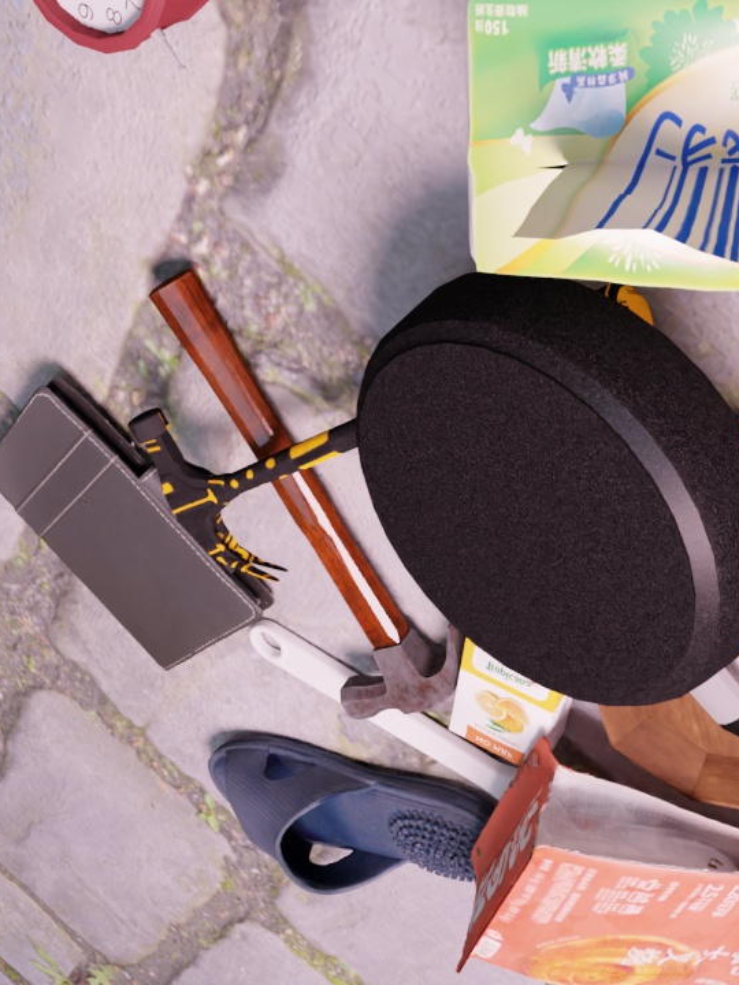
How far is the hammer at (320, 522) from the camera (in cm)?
73.6
